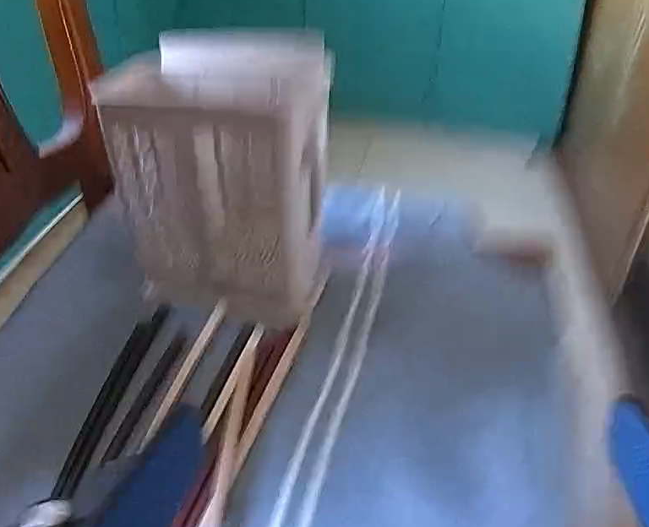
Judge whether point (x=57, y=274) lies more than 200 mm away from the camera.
yes
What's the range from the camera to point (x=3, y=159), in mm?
315
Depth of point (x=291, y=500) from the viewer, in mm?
243
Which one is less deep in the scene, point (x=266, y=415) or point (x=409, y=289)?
point (x=266, y=415)
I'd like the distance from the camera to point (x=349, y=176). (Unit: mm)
1408
